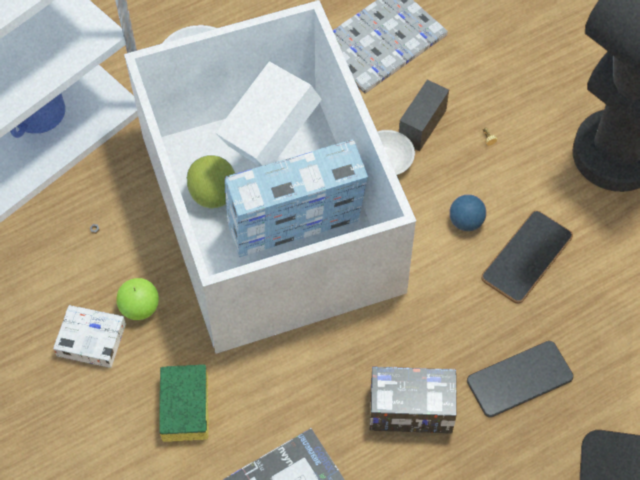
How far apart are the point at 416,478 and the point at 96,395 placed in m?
0.473

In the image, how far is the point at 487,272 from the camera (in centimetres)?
196.4

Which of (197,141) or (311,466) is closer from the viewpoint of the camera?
(311,466)

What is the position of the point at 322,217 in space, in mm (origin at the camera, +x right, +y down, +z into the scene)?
(4, -34, 1943)

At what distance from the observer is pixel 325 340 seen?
192.0cm

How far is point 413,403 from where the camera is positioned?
5.891 feet

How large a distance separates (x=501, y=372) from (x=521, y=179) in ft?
1.102

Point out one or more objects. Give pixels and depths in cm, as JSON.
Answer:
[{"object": "block", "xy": [424, 113], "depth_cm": 204.1}, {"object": "box", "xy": [413, 400], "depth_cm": 179.8}]

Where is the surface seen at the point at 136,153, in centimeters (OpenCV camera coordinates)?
(-29.2, -13.8, 207.9)

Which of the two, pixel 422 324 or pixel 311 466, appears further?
pixel 422 324

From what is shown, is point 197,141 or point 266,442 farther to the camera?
point 197,141

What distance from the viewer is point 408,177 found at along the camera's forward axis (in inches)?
80.89

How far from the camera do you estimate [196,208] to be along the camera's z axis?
202.6 centimetres

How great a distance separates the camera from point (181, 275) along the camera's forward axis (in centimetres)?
197.3

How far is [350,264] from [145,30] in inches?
25.26

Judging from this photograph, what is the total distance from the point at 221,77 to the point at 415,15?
386 millimetres

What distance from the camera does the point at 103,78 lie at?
2128 millimetres

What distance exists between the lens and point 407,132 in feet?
6.730
